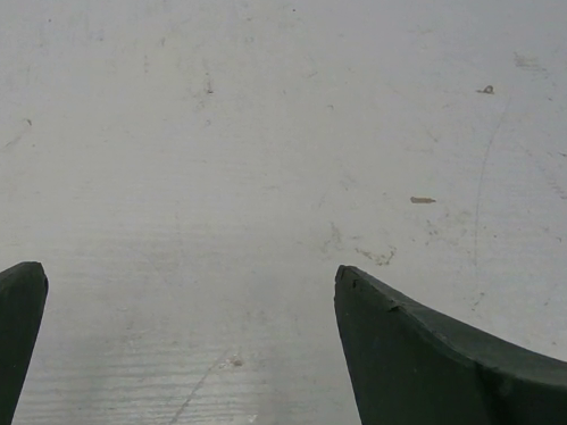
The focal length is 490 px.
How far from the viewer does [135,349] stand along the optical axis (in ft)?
0.640

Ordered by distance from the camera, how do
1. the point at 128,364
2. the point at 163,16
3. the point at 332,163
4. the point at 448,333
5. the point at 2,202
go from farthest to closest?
the point at 163,16, the point at 332,163, the point at 2,202, the point at 128,364, the point at 448,333

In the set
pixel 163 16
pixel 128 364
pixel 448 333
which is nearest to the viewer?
pixel 448 333

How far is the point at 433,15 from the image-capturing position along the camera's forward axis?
1.089ft

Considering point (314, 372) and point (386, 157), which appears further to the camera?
point (386, 157)

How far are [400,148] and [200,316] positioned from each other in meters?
0.140

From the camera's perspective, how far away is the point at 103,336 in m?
0.195

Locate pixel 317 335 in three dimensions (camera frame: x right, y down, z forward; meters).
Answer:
(0.014, 0.053, 0.214)

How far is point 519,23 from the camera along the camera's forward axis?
342 millimetres

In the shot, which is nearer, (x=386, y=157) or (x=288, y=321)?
(x=288, y=321)

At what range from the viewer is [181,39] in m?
0.283

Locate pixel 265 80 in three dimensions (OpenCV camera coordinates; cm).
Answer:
(-1.1, -7.4, 28.0)

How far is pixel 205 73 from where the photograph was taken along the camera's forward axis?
0.274 metres

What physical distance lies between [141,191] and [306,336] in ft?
0.333

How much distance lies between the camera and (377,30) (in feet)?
1.036

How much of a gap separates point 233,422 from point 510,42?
283 mm

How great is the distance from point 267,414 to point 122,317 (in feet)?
0.233

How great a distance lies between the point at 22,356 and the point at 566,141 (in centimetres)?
29.4

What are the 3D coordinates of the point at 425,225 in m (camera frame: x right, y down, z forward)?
(0.067, 0.006, 0.252)

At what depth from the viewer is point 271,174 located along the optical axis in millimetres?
249

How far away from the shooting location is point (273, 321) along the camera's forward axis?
8.38 inches

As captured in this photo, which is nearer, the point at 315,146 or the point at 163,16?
the point at 315,146

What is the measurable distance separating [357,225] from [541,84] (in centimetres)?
15.9
